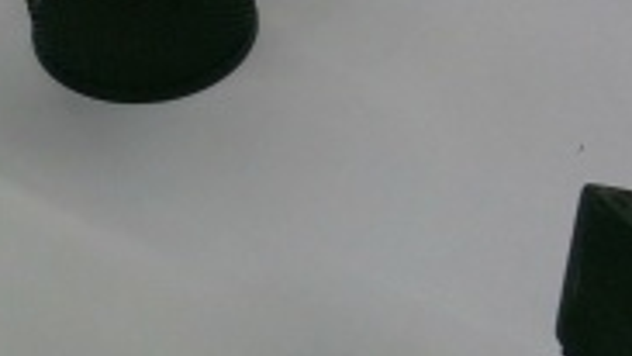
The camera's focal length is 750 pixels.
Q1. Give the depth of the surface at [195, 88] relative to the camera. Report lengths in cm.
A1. I'd say 25.2 cm.

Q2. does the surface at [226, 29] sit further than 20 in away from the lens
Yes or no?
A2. no

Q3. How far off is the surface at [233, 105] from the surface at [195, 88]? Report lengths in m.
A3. It comes to 0.015 m.

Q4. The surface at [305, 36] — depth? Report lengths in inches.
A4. It's 10.9 in away.

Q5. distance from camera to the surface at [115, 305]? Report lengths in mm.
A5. Its depth is about 198 mm.

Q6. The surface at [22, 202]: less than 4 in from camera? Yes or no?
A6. no

